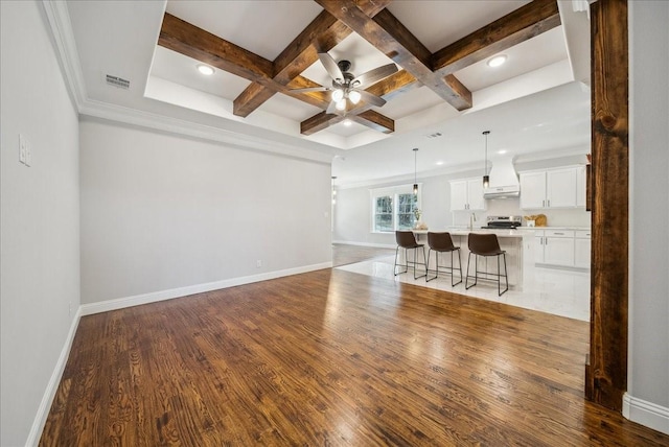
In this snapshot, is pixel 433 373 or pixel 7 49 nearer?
pixel 7 49

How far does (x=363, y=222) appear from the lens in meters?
10.6

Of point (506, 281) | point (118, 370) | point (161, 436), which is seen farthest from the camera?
point (506, 281)

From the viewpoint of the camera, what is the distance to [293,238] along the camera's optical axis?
545 cm

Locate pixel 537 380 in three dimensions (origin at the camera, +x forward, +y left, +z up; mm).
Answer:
(1815, -1484, -1148)

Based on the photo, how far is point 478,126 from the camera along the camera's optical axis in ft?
13.9

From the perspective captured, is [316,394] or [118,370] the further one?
[118,370]

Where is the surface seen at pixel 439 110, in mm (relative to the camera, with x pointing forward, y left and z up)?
(3924, -1657, 1789)

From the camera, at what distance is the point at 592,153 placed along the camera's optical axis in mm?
1627

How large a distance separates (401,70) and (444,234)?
270 cm

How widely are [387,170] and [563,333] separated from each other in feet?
20.8

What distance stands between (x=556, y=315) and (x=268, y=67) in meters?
4.46

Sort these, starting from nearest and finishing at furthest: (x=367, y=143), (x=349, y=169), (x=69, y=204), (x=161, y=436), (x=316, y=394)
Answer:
(x=161, y=436) → (x=316, y=394) → (x=69, y=204) → (x=367, y=143) → (x=349, y=169)

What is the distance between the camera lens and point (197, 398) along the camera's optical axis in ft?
5.48

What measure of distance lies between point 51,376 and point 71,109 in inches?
105

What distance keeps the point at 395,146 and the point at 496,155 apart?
2715 millimetres

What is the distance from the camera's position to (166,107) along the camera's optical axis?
132 inches

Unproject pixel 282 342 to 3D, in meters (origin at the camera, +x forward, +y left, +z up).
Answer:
(2.42, 0.50, -1.15)

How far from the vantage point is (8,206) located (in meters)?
1.13

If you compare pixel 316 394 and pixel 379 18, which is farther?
pixel 379 18

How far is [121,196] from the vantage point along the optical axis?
3.43 metres

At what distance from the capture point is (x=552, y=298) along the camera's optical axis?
143 inches

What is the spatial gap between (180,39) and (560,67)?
3.99 metres
